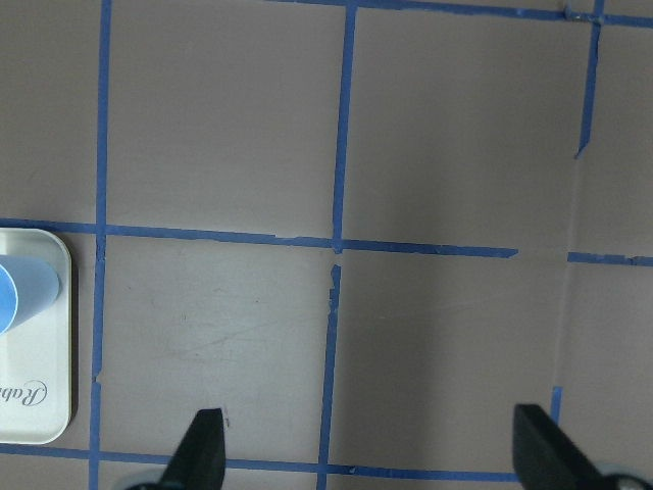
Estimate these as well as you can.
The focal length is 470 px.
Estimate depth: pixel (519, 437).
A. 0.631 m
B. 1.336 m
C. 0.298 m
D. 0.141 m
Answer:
D. 0.141 m
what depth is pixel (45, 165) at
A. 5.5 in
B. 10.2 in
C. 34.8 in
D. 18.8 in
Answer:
D. 18.8 in
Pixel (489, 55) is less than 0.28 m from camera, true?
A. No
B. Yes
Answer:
A. No
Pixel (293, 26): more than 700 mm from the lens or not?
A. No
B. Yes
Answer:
A. No
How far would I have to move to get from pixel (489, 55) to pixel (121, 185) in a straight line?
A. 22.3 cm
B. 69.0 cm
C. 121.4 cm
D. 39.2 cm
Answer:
D. 39.2 cm
